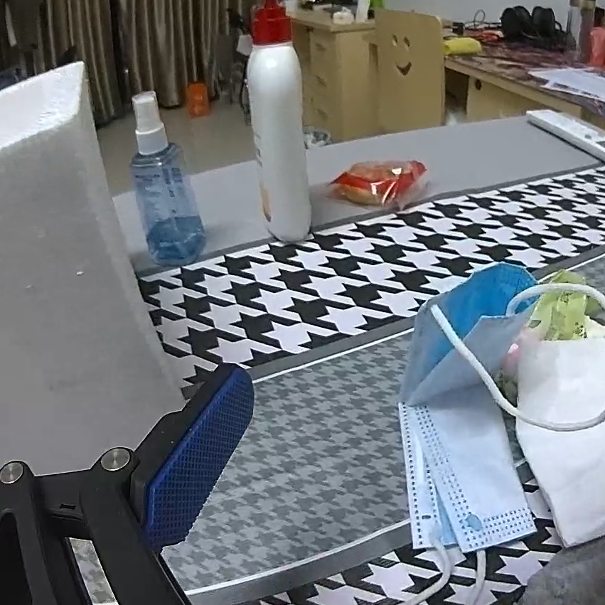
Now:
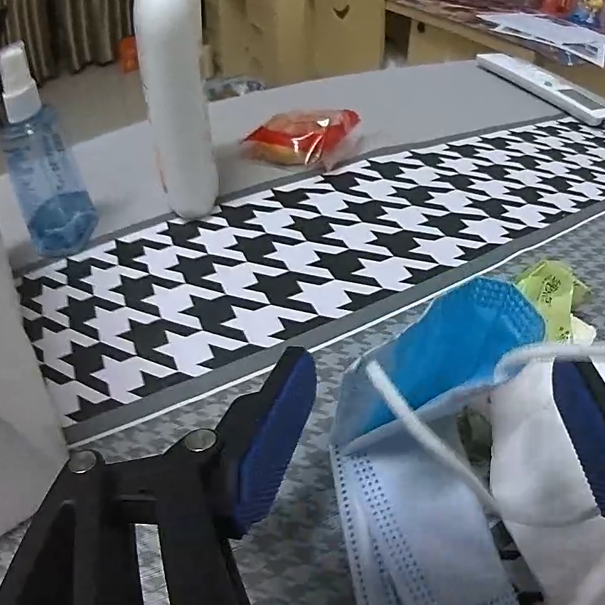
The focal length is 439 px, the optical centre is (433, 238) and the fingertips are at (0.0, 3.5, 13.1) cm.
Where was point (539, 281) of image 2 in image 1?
[559, 285]
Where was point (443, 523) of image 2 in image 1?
[479, 456]
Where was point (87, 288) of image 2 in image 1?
[201, 290]
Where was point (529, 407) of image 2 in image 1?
[544, 375]
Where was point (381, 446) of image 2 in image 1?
[436, 401]
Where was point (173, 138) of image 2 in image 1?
[280, 179]
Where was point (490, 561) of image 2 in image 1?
[513, 485]
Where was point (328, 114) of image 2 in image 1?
[399, 164]
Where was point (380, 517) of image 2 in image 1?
[433, 448]
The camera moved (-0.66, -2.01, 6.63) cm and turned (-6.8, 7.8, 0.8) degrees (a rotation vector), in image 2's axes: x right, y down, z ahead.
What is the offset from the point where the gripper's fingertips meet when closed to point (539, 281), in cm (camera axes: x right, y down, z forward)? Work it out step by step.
Match in image 1: (559, 285)
Lens distortion: small
With the camera's turn undone = (559, 285) rotated by (6.8, -7.8, -0.8) degrees = (496, 231)
Disparity in y = 231 - 281 = -50 px
Pixels from centre = 231 - 238 = -7 px
Depth = (focal length * move down - pixels from centre * move ahead) / disparity = (439 * (-2.01) - (-7) * 6.63) / (-50) = (-882.39 - (-46.41)) / (-50) = -835.98 / (-50) = 16.7 cm
Right of the camera = (x - centre x) * depth / focal length = (539 - 433) * 16.7 / 439 = 4.0 cm
Down from the camera = (y - centre y) * depth / focal length = (281 - 238) * 16.7 / 439 = 1.6 cm
Offset = (right, down, depth) - fingertips = (4.0, 1.6, 16.7) - (0.0, 3.5, 13.1) = (4.0, -1.9, 3.6) cm
Between the fingers? no
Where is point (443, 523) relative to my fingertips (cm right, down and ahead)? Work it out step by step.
Match in image 1: (479, 456)
Lens distortion: too large to triangulate
Depth by eye: about 12.3 cm
Right of the camera: about 0.4 cm
Down from the camera: about 9.4 cm
Offset = (right, down, depth) - fingertips = (0.4, 9.4, 12.3) - (0.0, 3.5, 13.1) = (0.4, 5.9, -0.8) cm
Between the fingers? no
